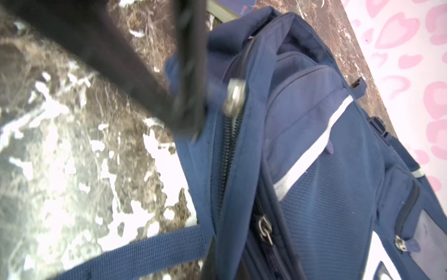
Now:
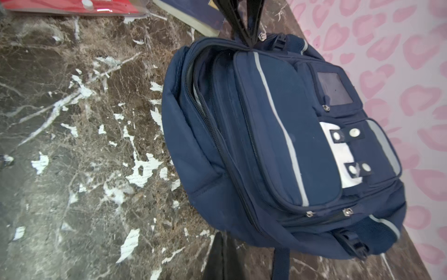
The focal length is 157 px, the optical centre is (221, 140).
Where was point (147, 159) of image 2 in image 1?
[132, 211]
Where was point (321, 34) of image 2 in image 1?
[376, 26]
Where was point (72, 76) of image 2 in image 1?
[36, 84]
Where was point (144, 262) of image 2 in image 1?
out of view
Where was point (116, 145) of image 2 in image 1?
[88, 190]
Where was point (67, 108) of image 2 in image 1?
[22, 134]
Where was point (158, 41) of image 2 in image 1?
[164, 33]
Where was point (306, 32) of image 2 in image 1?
[355, 22]
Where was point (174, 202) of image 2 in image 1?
[165, 277]
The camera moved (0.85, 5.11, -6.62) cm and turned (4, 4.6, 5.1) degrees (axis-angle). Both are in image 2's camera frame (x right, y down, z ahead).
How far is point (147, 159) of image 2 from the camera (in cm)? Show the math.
Match in image 1: (132, 211)
Lens distortion: small, but non-square pixels can throw off triangulation
Depth ≈ 18.9 cm
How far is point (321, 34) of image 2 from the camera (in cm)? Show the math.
Match in image 1: (376, 26)
Lens distortion: small, but non-square pixels can throw off triangulation
Depth ≈ 52.6 cm
